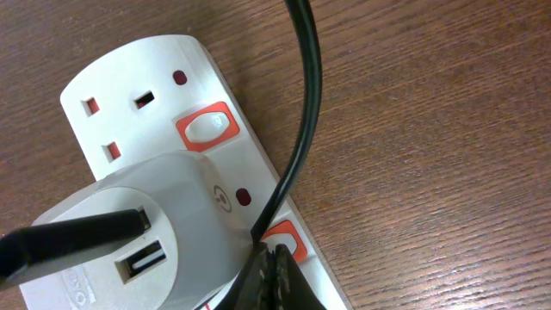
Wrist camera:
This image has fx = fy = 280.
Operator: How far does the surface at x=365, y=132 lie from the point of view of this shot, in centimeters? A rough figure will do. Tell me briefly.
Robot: It's about 13 cm away.
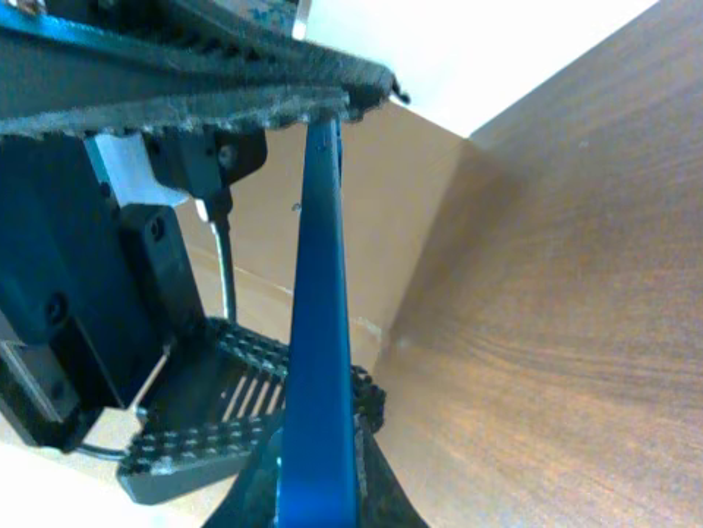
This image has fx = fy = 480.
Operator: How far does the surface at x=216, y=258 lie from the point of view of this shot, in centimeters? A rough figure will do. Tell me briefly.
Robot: It's about 76 cm away.
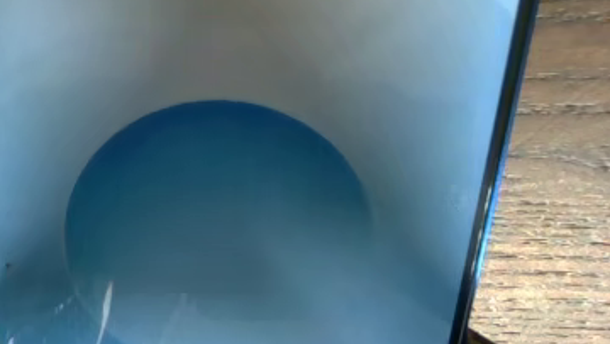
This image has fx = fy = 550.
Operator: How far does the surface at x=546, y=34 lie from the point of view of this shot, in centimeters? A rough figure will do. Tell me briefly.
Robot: It's about 8 cm away.
